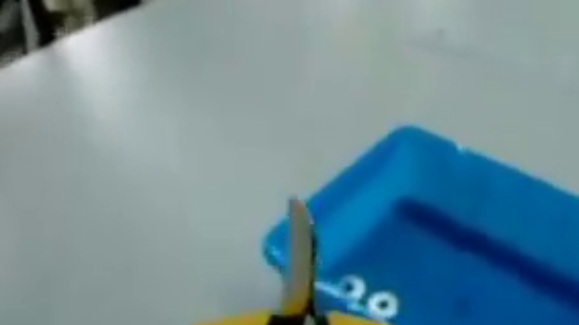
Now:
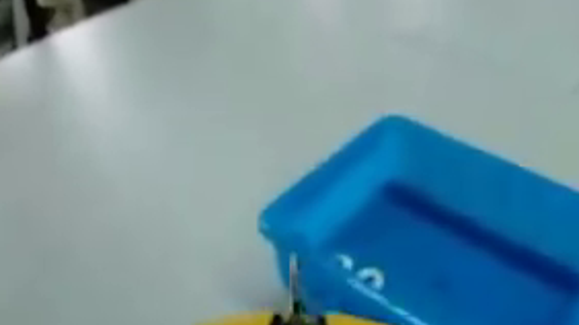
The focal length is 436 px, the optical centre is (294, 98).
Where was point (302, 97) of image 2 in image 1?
[313, 106]
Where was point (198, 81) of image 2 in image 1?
[204, 89]
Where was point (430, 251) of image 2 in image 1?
[447, 273]
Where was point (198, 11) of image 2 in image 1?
[205, 15]
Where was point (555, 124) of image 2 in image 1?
[577, 131]
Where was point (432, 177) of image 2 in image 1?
[450, 193]
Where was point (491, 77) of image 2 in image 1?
[510, 81]
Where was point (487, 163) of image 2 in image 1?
[509, 179]
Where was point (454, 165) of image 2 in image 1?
[474, 181]
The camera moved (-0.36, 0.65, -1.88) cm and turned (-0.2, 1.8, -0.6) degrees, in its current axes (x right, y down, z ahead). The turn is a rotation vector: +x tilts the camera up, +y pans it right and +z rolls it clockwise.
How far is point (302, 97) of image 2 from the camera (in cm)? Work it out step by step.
Same point in image 1: (313, 106)
Lens distortion: small
Without the rotation = (313, 106) rotated by (0.2, -1.8, 0.6) degrees = (299, 105)
Disparity in y = 105 - 97 = 8 px, too small to triangulate
Estimated depth ≈ 41.7 cm
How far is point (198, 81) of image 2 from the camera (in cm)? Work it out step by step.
Same point in image 1: (204, 89)
Lens distortion: small
Without the rotation = (204, 89) rotated by (0.2, -1.8, 0.6) degrees = (190, 86)
Disparity in x = 190 - 198 = -8 px, too small to triangulate
Estimated depth ≈ 46.2 cm
